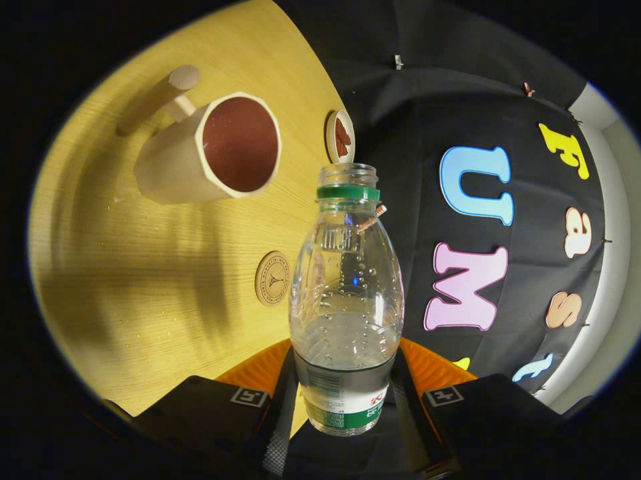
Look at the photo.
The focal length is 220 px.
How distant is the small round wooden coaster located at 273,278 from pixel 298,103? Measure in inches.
18 inches
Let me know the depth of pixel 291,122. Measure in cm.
40 centimetres
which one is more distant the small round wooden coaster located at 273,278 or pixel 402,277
pixel 402,277
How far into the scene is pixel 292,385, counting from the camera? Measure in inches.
4 inches
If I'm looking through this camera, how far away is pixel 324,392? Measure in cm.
9 centimetres
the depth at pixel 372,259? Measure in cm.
10 centimetres
